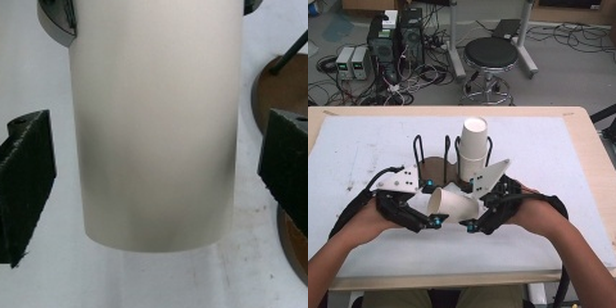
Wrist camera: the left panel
Along the camera's viewing axis, the cup at (x=154, y=119) is 0.083 m out.
Along the camera's viewing axis, the spot at pixel (x=288, y=43) is 0.304 m out.
Along the camera's viewing axis, the spot at pixel (x=233, y=243) is 0.223 m out.
Along the camera's viewing axis, the spot at pixel (x=74, y=287) is 0.190 m out.
Along the camera's viewing axis, the spot at pixel (x=177, y=200) is 0.084 m out.
Along the camera's viewing axis, the spot at pixel (x=0, y=214) is 0.067 m out.
The distance from the camera to the spot at pixel (x=80, y=223) is 0.204 m.
The z-distance from the camera to the spot at pixel (x=67, y=103) is 0.231 m.
